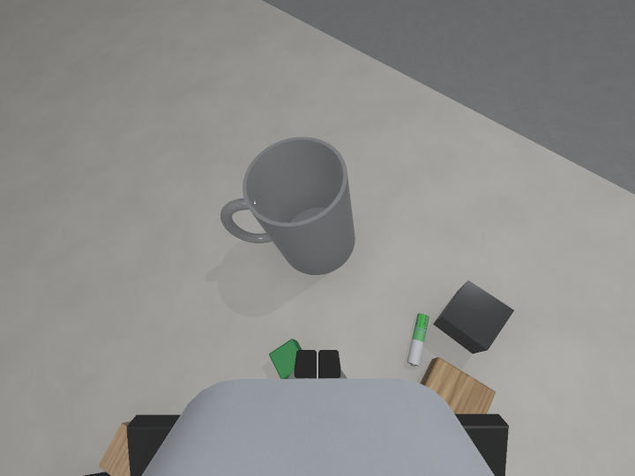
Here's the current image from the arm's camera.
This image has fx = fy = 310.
**How far is the point at [469, 231] from where the picture was taken?
(1) 153 millimetres (2) 310 millimetres (3) 1275 millimetres (4) 629 millimetres**
(2) 310 millimetres

**Please estimate how far the battery at pixel [418, 339] lies from the mug at pixel [297, 196].
(1) 179 millimetres (2) 92 millimetres**
(1) 179 millimetres

**Distance of the point at [155, 26] relative to the cube at pixel [285, 358]?
(1) 1363 millimetres (2) 646 millimetres**
(2) 646 millimetres

**Give the depth of the battery at pixel [418, 339] relative to the camera.
(1) 461 millimetres (2) 266 millimetres (3) 89 millimetres (4) 154 millimetres**
(2) 266 millimetres

**Does the gap between the lens and the cube at pixel [285, 358] exceed 400 millimetres?
(1) Yes (2) No**
(2) No

